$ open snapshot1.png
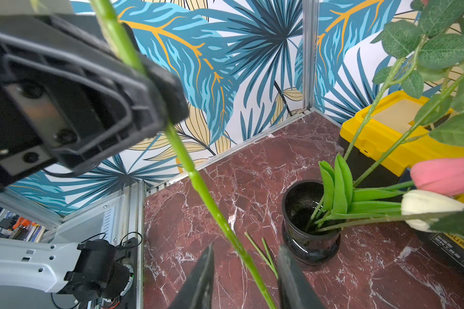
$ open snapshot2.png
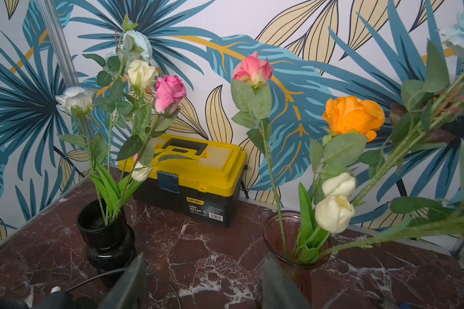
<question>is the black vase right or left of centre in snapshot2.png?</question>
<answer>Left.</answer>
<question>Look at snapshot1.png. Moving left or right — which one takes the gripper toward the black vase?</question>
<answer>Right.</answer>
